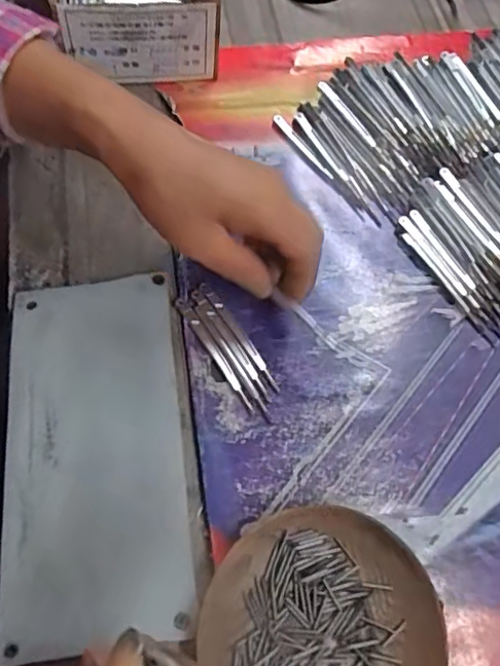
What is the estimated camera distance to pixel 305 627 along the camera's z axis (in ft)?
1.003

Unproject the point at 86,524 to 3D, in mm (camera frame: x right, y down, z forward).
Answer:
(-85, 99, 317)

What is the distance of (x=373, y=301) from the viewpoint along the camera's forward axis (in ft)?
1.259

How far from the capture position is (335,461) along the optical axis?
13.54 inches

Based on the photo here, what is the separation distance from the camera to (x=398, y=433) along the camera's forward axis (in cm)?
35.2

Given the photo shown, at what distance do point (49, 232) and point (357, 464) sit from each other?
0.245 metres

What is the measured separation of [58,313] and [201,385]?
0.098 meters

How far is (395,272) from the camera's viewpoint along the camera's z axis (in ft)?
1.288

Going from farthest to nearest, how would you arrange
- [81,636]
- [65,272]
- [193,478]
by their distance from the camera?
[65,272] → [193,478] → [81,636]

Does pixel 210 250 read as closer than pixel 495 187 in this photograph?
Yes

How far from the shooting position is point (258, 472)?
33.9cm

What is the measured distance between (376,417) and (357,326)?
5.9cm

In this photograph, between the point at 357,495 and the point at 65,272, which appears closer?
the point at 357,495

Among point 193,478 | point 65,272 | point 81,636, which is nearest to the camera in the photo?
point 81,636

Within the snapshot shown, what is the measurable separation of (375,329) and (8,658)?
262 millimetres

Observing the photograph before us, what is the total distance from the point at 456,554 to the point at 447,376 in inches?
4.02

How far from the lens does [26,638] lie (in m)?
0.298

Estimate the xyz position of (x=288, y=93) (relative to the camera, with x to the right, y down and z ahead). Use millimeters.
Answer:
(30, -188, 445)

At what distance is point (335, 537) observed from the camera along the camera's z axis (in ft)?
1.041

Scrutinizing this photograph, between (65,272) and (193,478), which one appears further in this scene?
(65,272)

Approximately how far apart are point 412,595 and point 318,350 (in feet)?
0.464

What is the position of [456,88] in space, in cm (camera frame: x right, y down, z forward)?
(15.3, -18.1, 41.8)

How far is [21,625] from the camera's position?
0.981 ft
